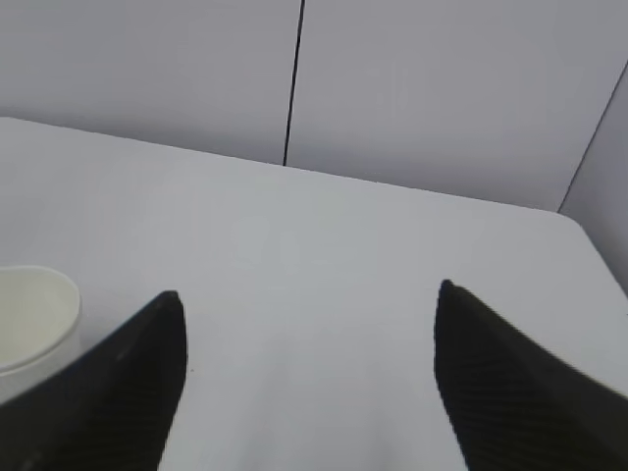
How big is the gap between the gripper tips and the cup at (40,299)?
(A) 44.0 centimetres
(B) 23.5 centimetres
(C) 82.2 centimetres
(D) 12.6 centimetres
(B) 23.5 centimetres
